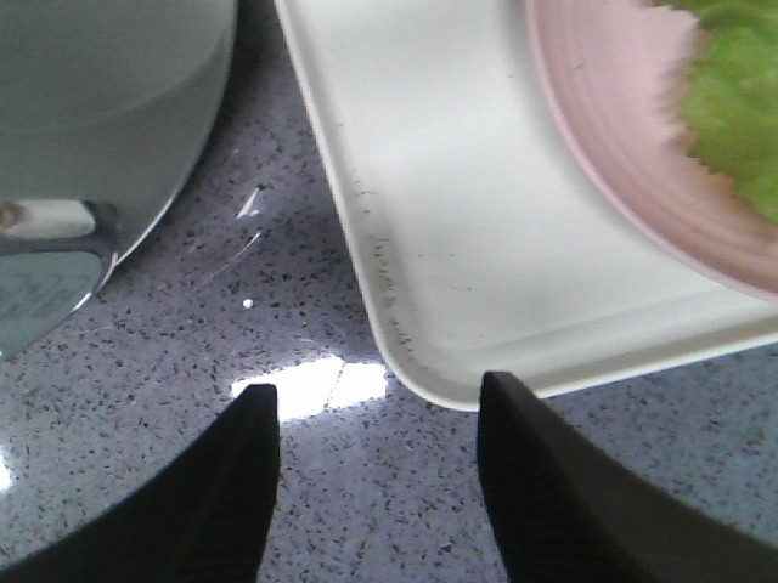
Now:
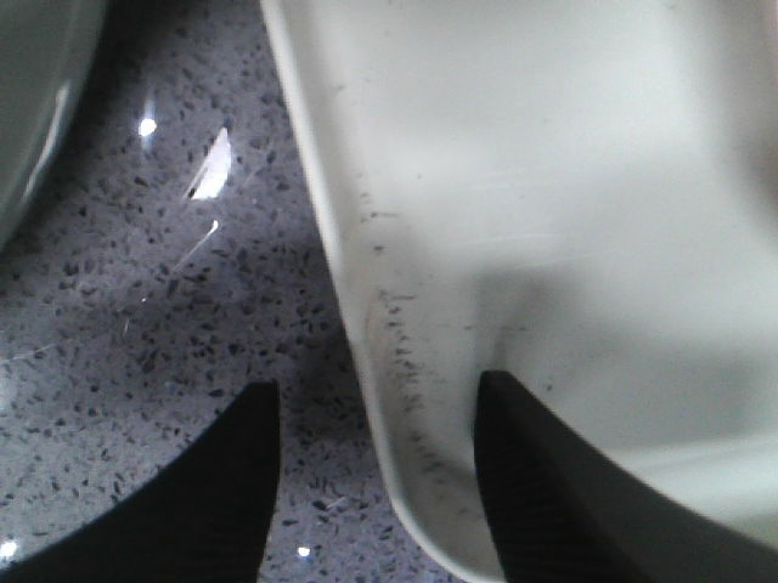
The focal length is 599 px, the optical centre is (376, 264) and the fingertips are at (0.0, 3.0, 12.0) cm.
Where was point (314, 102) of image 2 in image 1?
[327, 130]
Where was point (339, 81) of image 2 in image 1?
[340, 121]
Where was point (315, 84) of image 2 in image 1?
[327, 120]
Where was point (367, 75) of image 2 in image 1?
[356, 117]
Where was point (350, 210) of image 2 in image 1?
[350, 188]
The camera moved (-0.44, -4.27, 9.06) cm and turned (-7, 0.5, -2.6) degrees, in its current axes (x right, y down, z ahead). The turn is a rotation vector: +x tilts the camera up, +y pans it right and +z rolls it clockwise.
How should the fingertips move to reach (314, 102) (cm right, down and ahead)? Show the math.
Match in image 1: (327, 130)
Lens distortion: small
With the camera's turn undone = (327, 130) rotated by (7, -0.5, 2.6) degrees = (328, 48)
Disparity in y = 48 - 102 = -54 px
Pixels from centre = 48 - 264 = -216 px
Depth = (focal length * move down - pixels from centre * move ahead) / disparity = (599 * (-4.27) - (-216) * 9.06) / (-54) = (-2557.73 - (-1956.96)) / (-54) = -600.77 / (-54) = 11.1 cm
Right of the camera = (x - centre x) * depth / focal length = (314 - 376) * 11.1 / 599 = -1.1 cm
Down from the camera = (y - centre y) * depth / focal length = (102 - 264) * 11.1 / 599 = -3.0 cm
Offset = (right, down, depth) - fingertips = (-1.1, -3.0, 11.1) - (0.0, 3.0, 12.0) = (-1.1, -6.0, -0.9) cm
Between the fingers? no
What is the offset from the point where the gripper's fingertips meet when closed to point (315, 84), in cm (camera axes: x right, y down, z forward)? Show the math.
Match in image 1: (327, 120)
Lens distortion: small
With the camera's turn undone = (327, 120) rotated by (7, -0.5, 2.6) degrees = (328, 37)
Disparity in y = 37 - 84 = -47 px
Pixels from centre = 37 - 264 = -227 px
Depth = (focal length * move down - pixels from centre * move ahead) / disparity = (599 * (-4.27) - (-227) * 9.06) / (-47) = (-2557.73 - (-2056.62)) / (-47) = -501.11 / (-47) = 10.7 cm
Right of the camera = (x - centre x) * depth / focal length = (315 - 376) * 10.7 / 599 = -1.1 cm
Down from the camera = (y - centre y) * depth / focal length = (84 - 264) * 10.7 / 599 = -3.2 cm
Offset = (right, down, depth) - fingertips = (-1.1, -3.2, 10.7) - (0.0, 3.0, 12.0) = (-1.1, -6.2, -1.3) cm
Between the fingers? no
